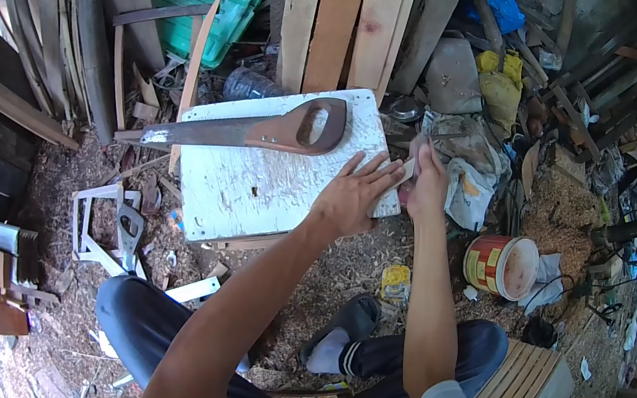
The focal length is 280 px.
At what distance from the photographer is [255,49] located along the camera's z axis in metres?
0.884

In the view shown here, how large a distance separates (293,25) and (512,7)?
0.681 meters

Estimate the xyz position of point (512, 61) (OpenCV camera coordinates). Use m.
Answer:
(0.770, -0.535, 0.801)

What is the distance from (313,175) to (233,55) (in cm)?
72.4

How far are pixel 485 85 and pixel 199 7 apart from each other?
92.5 centimetres

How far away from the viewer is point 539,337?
75.7 cm

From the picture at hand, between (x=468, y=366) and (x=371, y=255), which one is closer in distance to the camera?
(x=468, y=366)

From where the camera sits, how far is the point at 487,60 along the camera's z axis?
2.666 ft

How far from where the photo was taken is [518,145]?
98.2cm

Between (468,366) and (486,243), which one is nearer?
(468,366)

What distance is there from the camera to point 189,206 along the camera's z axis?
39.9cm

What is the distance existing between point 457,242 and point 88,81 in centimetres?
133.7

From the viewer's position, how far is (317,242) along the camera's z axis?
33.8cm

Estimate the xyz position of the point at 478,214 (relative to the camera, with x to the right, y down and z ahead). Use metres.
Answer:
(0.517, 0.054, 0.798)

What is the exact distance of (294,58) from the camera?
0.724 metres

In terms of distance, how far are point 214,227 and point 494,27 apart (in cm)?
105.4

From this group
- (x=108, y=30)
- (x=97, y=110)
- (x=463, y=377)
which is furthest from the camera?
(x=97, y=110)

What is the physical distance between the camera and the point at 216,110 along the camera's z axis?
0.435m

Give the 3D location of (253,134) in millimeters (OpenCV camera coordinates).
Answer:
(-100, -99, 414)

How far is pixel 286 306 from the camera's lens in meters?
0.731

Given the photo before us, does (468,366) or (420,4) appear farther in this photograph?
(420,4)

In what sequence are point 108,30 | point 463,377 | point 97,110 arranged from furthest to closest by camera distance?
point 97,110 → point 108,30 → point 463,377

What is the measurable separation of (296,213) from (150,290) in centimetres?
25.3
